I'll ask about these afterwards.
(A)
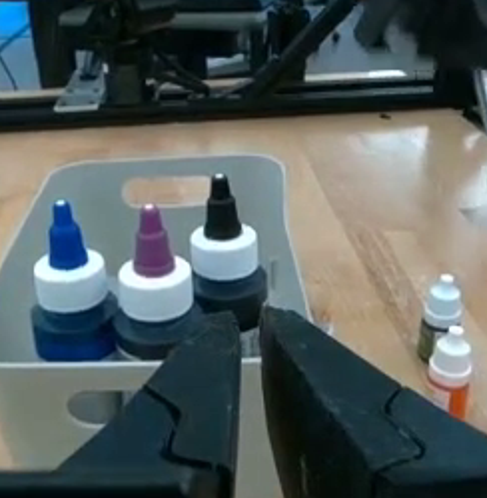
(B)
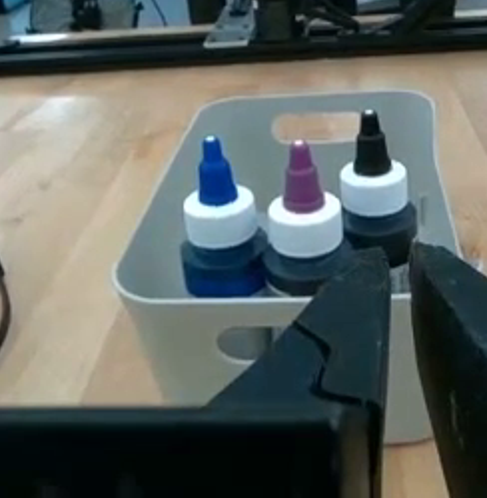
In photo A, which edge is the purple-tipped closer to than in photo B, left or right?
left
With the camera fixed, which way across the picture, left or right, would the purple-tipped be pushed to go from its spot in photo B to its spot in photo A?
left
